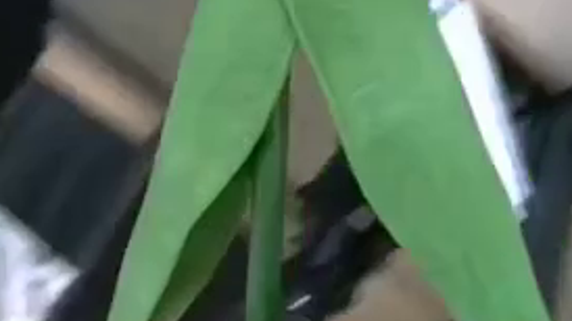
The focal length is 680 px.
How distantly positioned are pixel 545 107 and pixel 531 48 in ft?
0.125

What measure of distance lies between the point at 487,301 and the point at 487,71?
1.187ft

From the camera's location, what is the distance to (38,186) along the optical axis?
2.012 m

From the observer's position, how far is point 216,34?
0.093 meters

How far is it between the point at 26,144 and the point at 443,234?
2126 millimetres

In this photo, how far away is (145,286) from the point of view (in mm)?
98

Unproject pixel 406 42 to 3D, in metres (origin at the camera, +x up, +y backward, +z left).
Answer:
(0.014, -0.086, -0.014)

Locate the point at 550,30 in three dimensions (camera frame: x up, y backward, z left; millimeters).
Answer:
(76, -430, -154)

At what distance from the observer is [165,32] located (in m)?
1.904

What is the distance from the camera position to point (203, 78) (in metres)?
0.094

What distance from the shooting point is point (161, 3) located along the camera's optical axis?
1.816m

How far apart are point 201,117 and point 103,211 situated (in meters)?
2.074

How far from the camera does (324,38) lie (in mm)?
86

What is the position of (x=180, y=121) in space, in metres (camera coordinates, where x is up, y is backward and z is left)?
(0.005, -0.096, 0.015)

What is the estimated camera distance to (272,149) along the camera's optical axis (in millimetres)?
94

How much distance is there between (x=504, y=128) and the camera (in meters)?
0.419

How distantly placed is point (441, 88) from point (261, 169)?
0.026 metres
